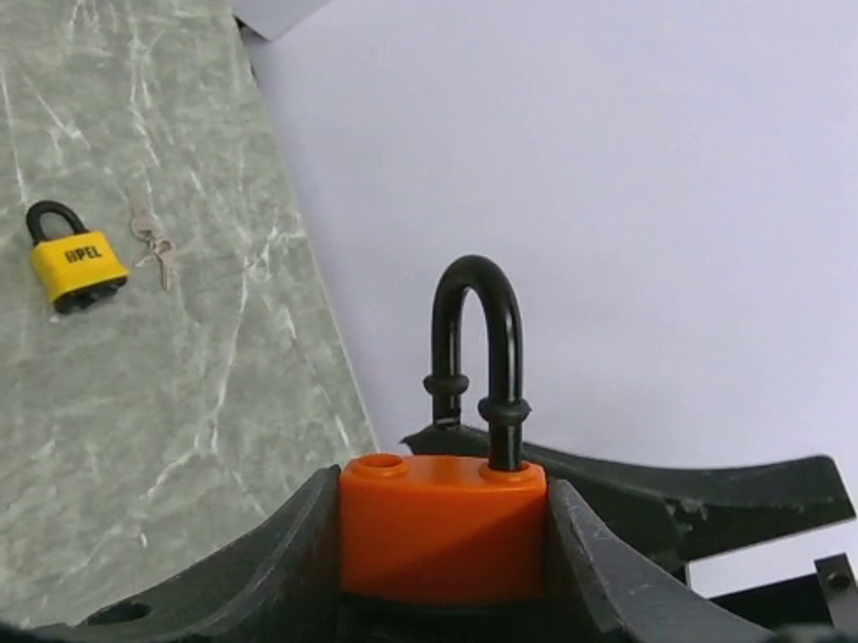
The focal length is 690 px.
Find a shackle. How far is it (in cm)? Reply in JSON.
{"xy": [503, 408], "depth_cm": 13.4}
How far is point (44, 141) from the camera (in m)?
0.456
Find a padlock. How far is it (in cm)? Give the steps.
Position in the image: (78, 264)
Edge pixels: (36, 268), (103, 235)
Apparent size = √((103 - 36)² + (268 - 235)²) = 75 px
Physical size ≈ 4.6 cm
Depth = focal length · physical size / apparent size = 690 · 4.6 / 75 = 42.3 cm
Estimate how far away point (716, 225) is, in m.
0.544
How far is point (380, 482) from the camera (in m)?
0.129
